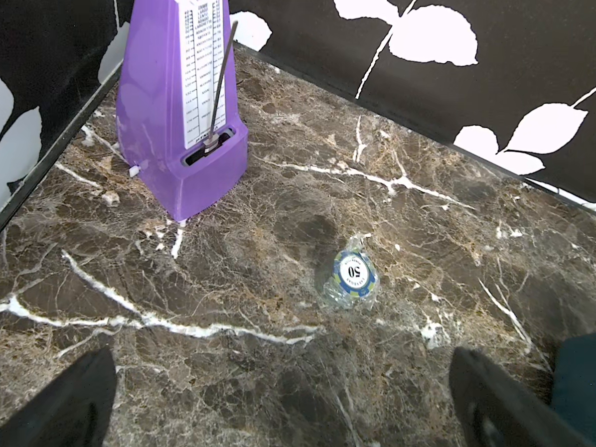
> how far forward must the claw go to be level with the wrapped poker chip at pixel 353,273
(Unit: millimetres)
160 millimetres.
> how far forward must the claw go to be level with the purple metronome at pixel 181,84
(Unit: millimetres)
164 millimetres.
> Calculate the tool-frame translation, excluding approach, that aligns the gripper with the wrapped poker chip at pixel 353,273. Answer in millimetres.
Right: 55 millimetres, then down: 112 millimetres.
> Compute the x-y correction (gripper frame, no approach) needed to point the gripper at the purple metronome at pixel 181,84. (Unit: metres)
Left: 0.072 metres, then up: 0.038 metres.
